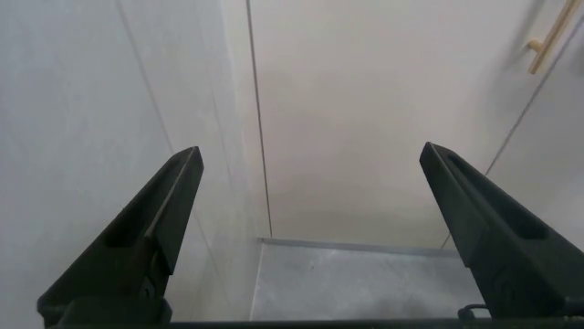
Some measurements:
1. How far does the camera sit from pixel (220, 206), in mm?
Approximately 403 millimeters
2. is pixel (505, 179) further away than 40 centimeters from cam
Yes
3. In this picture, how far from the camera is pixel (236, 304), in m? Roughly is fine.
Approximately 0.54 meters
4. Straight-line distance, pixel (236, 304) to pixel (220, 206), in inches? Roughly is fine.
Approximately 9 inches
